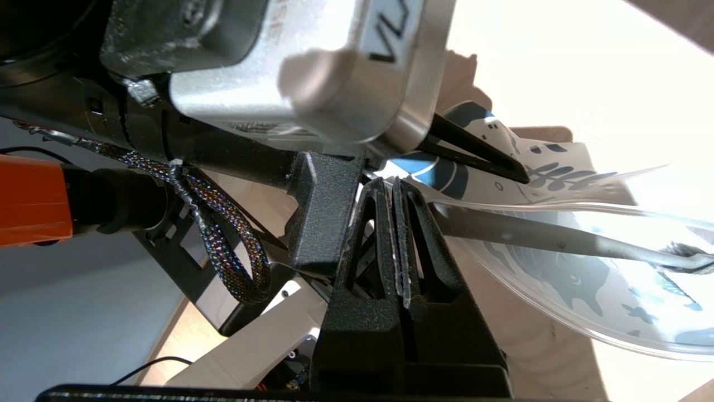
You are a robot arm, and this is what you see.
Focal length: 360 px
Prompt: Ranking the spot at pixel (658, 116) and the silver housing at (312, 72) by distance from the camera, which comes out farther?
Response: Looking at the spot at pixel (658, 116) and the silver housing at (312, 72), the one further back is the spot at pixel (658, 116).

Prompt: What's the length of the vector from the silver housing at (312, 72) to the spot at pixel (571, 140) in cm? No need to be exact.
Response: The straight-line distance between the silver housing at (312, 72) and the spot at pixel (571, 140) is 21cm.

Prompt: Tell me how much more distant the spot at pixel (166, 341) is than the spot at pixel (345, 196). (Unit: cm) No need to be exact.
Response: The spot at pixel (166, 341) is farther from the camera than the spot at pixel (345, 196) by 108cm.

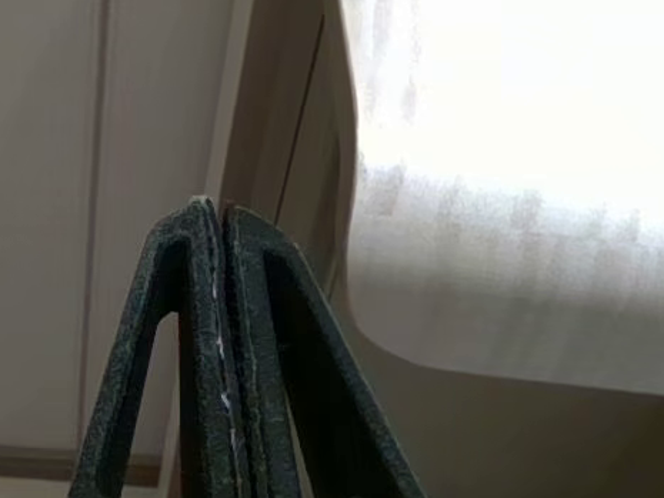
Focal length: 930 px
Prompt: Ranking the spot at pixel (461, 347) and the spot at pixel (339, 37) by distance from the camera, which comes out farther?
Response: Looking at the spot at pixel (461, 347) and the spot at pixel (339, 37), the one further back is the spot at pixel (339, 37).

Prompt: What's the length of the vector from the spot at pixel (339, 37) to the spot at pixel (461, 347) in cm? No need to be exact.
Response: The straight-line distance between the spot at pixel (339, 37) and the spot at pixel (461, 347) is 12cm.

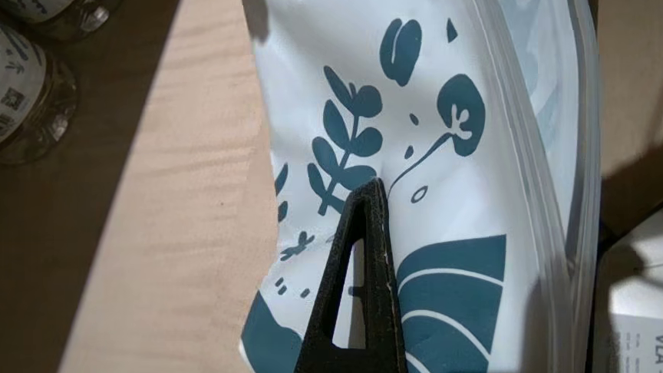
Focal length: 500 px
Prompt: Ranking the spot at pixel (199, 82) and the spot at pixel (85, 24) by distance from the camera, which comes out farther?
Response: Looking at the spot at pixel (199, 82) and the spot at pixel (85, 24), the one further back is the spot at pixel (85, 24).

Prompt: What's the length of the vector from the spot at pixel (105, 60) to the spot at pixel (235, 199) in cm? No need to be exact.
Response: The straight-line distance between the spot at pixel (105, 60) and the spot at pixel (235, 199) is 15cm.

